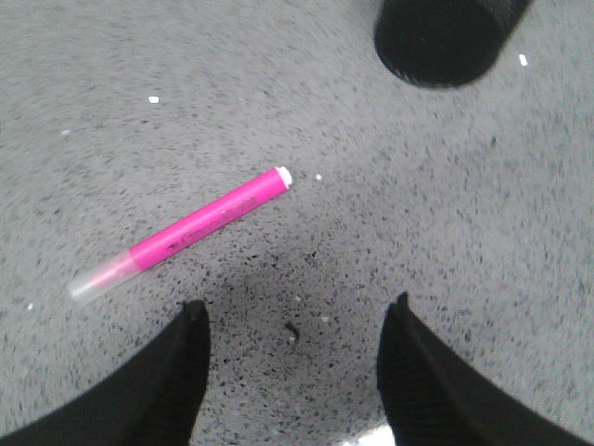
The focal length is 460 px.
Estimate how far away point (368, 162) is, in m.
0.276
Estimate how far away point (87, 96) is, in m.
0.296
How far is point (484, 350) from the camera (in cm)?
24.0
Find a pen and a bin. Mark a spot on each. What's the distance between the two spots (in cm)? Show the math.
Pen: pixel (200, 226), depth ≈ 25.2 cm
Bin: pixel (444, 35), depth ≈ 25.3 cm
Gap across the image ≈ 17.0 cm
Depth gap = 25.3 - 25.2 = 0.1 cm
Total distance = sqrt(gap across the image^2 + depth gap^2) = sqrt(17.0^2 + 0.1^2) = 17.0 cm
